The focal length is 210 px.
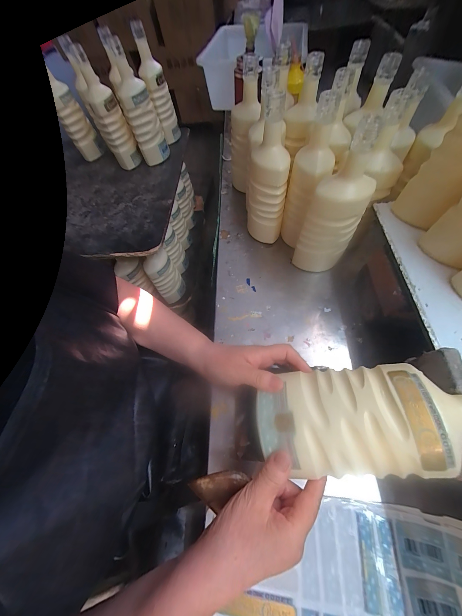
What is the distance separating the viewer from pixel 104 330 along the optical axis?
273 millimetres

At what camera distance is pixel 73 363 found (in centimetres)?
20.1

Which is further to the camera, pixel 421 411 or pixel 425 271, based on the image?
pixel 425 271

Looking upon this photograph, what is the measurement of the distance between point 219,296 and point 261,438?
0.912 feet

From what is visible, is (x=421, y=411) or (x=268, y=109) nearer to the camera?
(x=421, y=411)

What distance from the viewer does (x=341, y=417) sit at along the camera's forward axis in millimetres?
210

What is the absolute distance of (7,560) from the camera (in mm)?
138

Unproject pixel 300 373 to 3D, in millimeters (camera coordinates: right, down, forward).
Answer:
(88, 83, 272)

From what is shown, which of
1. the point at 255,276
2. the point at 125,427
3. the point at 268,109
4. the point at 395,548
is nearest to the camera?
the point at 125,427

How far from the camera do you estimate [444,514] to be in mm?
257

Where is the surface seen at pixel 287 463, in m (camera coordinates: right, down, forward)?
(0.056, 0.154, 0.211)

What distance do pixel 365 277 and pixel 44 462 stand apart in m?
0.511

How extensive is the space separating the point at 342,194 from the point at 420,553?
18.51 inches

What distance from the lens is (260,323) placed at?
0.416 m

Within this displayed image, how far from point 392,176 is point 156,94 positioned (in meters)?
0.598

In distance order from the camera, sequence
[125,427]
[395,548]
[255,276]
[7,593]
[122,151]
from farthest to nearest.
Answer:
[122,151], [255,276], [395,548], [125,427], [7,593]

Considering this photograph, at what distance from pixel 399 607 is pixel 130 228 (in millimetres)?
756

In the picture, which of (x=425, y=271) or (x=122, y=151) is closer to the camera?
(x=425, y=271)

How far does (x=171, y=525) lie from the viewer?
12.49 inches

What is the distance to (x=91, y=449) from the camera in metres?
0.200

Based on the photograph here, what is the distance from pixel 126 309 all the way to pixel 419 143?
592mm

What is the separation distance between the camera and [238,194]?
0.597 metres

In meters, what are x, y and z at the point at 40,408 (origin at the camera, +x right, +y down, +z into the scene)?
(-0.150, 0.079, 0.168)
